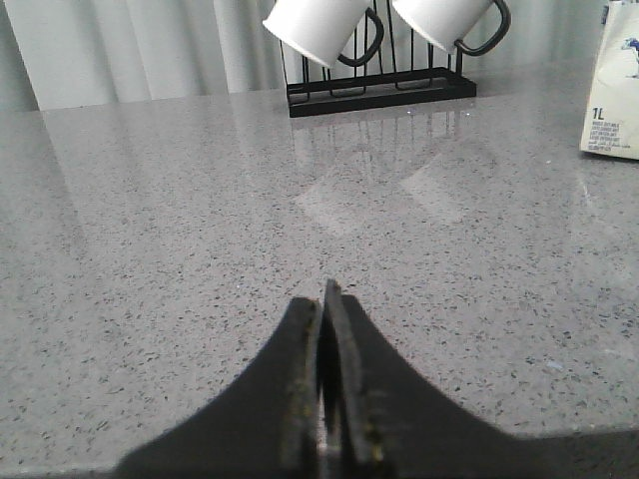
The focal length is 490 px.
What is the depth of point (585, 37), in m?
0.765
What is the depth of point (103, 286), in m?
0.287
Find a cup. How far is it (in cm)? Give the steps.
Pixel: (442, 20)
Edges: (412, 27), (508, 27)
Apparent span = 508 - 412 = 96 px
Physical span ≈ 10.0 cm
Distance from the camera = focal length · physical span / apparent span = 490 · 10.0 / 96 = 51.0 cm
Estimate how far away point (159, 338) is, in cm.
23.9
